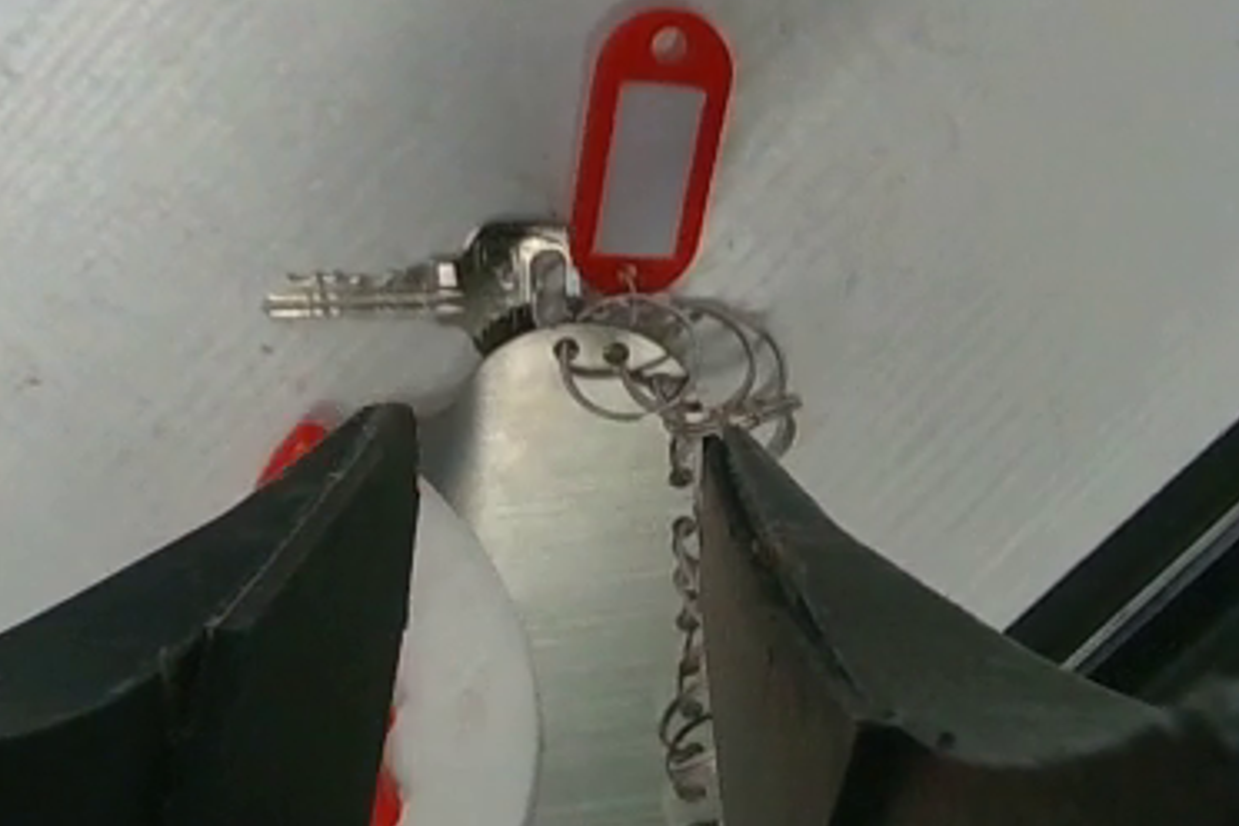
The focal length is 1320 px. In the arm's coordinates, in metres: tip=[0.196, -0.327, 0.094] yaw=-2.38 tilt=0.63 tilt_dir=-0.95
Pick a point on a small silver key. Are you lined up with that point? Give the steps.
Small silver key: pixel (511, 281)
Where the gripper would land if lowered straight down: (526, 285)
Error right in the image ~ -0.002 m
Error up in the image ~ 0.001 m
Image right, in the arm's axes = (cos(yaw), sin(yaw)) = (cos(-2.38), sin(-2.38)) = (-0.724, -0.690)
Image up, in the arm's axes = (-sin(yaw), cos(yaw)) = (0.690, -0.724)
Move = error right * image right + error up * image up = -0.002 * (-0.724, -0.690) + 0.001 * (0.690, -0.724) = (0.002, 0.001) m
Goal = tip + move = (0.196, -0.327) + (0.002, 0.001) = (0.198, -0.326) m
Length of the move = sqrt(0.002**2 + 0.001**2) = 0.002 m
Lined up (within 0.02 m)? 0.002 < 0.02, so yes
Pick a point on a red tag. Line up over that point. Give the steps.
Red tag: pixel (657, 88)
Where the gripper would land if lowered straight down: (526, 285)
Error right in the image ~ 0.021 m
Error up in the image ~ 0.032 m
Image right, in the arm's axes = (cos(yaw), sin(yaw)) = (cos(-2.38), sin(-2.38)) = (-0.724, -0.690)
Image up, in the arm's axes = (-sin(yaw), cos(yaw)) = (0.690, -0.724)
Move = error right * image right + error up * image up = 0.021 * (-0.724, -0.690) + 0.032 * (0.690, -0.724) = (0.007, -0.038) m
Goal = tip + move = (0.196, -0.327) + (0.007, -0.038) = (0.203, -0.365) m
Length of the move = sqrt(0.007**2 + (-0.038)**2) = 0.039 m
Lined up to begin with (within 0.02 m)? 0.039 >= 0.02, so no
